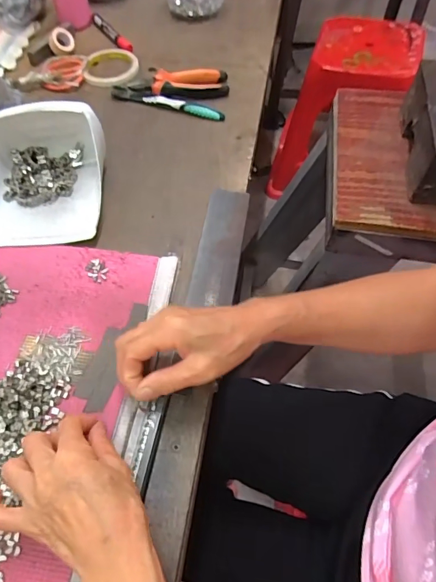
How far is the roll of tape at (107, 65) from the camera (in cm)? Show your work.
Edges: (83, 69), (139, 69)
True size ≈ 9.4 cm
Size in pixels = 139 - 83 = 56 px
Focal length ≈ 420 px
Depth = focal length × true size / size in pixels = 420 × 9.4 / 56 = 70.5 cm
